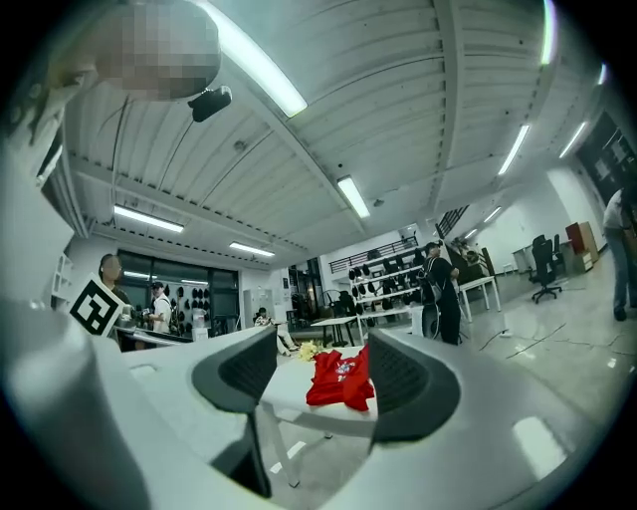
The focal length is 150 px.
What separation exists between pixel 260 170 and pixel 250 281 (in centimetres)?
387.4

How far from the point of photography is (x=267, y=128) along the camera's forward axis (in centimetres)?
129.5

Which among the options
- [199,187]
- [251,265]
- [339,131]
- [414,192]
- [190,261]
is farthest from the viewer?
[251,265]

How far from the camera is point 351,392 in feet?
1.185

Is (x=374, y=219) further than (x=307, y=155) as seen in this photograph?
Yes

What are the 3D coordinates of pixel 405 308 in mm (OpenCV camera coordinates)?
(1860, 1115, 2838)

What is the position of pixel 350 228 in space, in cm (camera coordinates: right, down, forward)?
(88.2, -72.7, 393.8)

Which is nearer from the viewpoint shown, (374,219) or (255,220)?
(255,220)

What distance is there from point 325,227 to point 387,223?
1723 mm

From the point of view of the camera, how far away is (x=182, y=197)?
181.5cm

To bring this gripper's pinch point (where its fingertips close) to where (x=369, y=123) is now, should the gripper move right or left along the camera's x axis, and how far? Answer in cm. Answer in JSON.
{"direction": "right", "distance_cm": 61.3}

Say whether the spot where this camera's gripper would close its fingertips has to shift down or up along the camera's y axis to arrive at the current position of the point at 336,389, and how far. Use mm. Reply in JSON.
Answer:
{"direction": "down", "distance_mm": 407}

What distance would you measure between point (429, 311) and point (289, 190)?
2678 mm

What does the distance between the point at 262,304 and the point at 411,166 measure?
5052 millimetres

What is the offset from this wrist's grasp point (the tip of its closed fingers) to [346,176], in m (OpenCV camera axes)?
(0.374, -1.054, 1.655)

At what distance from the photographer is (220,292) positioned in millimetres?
4076

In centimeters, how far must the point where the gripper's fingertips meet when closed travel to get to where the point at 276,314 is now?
526.3

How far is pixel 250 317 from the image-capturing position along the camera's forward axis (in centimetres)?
401.6

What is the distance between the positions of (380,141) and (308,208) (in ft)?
5.552

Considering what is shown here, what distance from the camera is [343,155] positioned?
71.27 inches

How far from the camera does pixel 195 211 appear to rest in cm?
203.2

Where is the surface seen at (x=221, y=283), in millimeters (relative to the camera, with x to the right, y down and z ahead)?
(-3010, 863, 4201)

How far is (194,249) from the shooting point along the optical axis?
11.235 feet

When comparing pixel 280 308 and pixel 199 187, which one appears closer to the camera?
pixel 199 187

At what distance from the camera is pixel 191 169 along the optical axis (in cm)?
145.9

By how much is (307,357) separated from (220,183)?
235.7 cm

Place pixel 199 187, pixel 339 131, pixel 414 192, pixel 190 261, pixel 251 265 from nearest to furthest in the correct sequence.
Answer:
1. pixel 339 131
2. pixel 199 187
3. pixel 414 192
4. pixel 190 261
5. pixel 251 265
